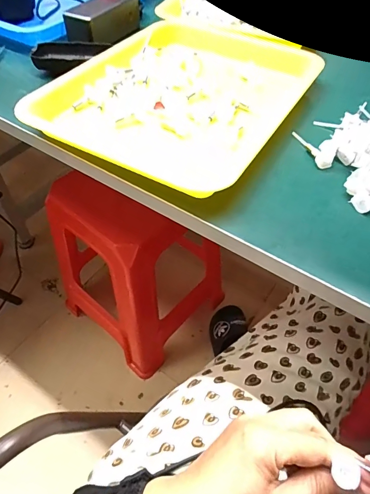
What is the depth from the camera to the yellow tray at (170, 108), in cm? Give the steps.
Edges: (14, 112), (324, 62)
Real size across the view ≈ 38.3 cm
Size in the image = √((324 - 14)² + (112 - 62)²) = 314 px
Focal length ≈ 360 px
Distance from the camera = focal length × real size / size in the image = 360 × 38.3 / 314 = 43.9 cm
